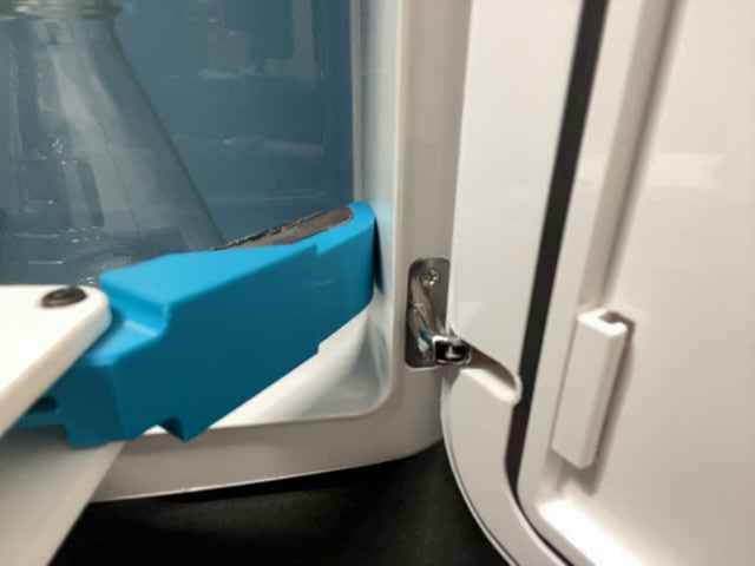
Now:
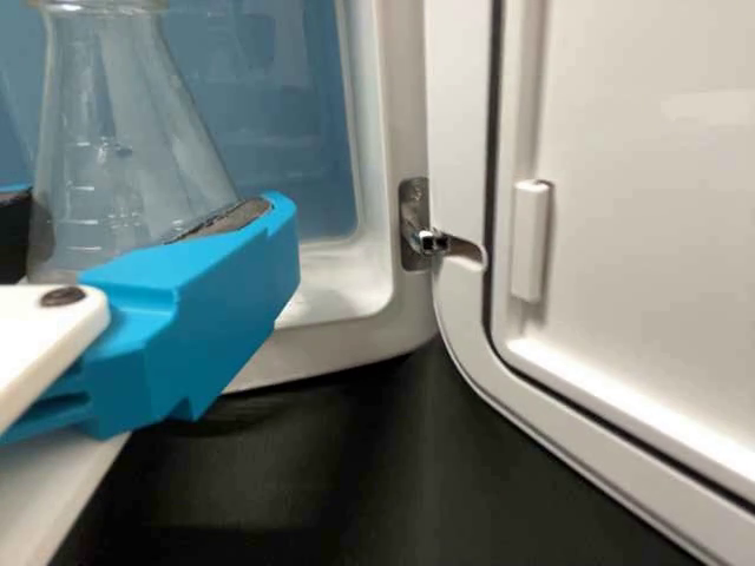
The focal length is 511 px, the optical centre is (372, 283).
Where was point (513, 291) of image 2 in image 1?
[555, 446]
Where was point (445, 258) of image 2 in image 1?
[462, 370]
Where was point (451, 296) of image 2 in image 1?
[466, 416]
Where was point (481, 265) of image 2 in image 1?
[512, 395]
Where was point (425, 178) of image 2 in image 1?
[445, 261]
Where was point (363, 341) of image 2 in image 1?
[350, 443]
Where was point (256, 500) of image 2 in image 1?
out of view
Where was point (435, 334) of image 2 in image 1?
[438, 442]
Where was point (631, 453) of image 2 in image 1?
out of view
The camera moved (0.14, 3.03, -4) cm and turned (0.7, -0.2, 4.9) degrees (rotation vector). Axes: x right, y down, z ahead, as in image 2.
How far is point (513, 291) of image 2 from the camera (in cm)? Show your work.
Same point in image 1: (555, 446)
Lens distortion: small
With the camera's turn undone = (555, 446) rotated by (-0.7, 0.2, -4.9) degrees = (571, 437)
Shift in y = 437 - 291 = 146 px
Pixels from centre = 437 - 283 = 154 px
Depth = (focal length × move down - pixels from centre × move ahead) / shift = (511 × 3.03 - 154 × (-4)) / 146 = (1548.33 - (-616)) / 146 = 2164.33 / 146 = 14.8 cm
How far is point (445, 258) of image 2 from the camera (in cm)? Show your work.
Same point in image 1: (462, 370)
Lens distortion: small
With the camera's turn undone = (462, 370) rotated by (-0.7, 0.2, -4.9) degrees = (471, 368)
Shift in y = 368 - 258 = 110 px
Pixels from centre = 368 - 283 = 85 px
Depth = (focal length × move down - pixels from centre × move ahead) / shift = (511 × 3.03 - 85 × (-4)) / 110 = (1548.33 - (-340)) / 110 = 1888.33 / 110 = 17.2 cm
